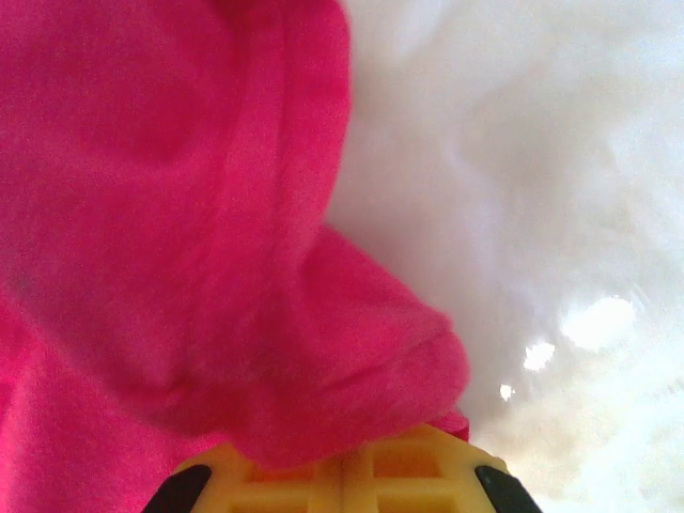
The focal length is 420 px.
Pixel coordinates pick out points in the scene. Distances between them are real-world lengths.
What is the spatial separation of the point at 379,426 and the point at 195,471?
32 millimetres

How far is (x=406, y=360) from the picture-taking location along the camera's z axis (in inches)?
3.28

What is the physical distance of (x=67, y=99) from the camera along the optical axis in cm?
8.4

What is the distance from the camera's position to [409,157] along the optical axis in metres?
0.084

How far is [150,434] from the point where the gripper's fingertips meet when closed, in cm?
4.6

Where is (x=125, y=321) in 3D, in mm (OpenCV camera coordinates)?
(-46, 13, 89)

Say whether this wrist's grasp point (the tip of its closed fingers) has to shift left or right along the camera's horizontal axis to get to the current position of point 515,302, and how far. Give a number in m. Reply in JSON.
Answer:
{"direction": "right", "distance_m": 0.036}

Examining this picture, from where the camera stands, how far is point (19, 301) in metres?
0.089

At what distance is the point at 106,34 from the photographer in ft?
0.268

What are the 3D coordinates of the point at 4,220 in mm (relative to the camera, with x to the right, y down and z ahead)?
(-70, -8, 87)

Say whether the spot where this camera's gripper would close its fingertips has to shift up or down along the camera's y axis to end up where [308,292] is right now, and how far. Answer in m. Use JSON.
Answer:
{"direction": "up", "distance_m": 0.029}

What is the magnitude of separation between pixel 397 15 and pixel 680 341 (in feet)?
0.285

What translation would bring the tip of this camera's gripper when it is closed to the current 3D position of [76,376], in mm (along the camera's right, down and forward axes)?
(-62, -9, 2)

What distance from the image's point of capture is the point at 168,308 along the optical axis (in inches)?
3.50

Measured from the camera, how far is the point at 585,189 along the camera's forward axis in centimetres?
8.2

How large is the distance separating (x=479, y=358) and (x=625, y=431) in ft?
0.118

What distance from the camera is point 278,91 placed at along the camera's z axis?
82 mm

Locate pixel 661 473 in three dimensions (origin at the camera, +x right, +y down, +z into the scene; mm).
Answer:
(70, 47, 92)

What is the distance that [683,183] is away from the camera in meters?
0.080

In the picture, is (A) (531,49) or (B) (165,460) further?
(B) (165,460)

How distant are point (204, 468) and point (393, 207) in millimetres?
57

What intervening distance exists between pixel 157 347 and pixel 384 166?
6.1 cm
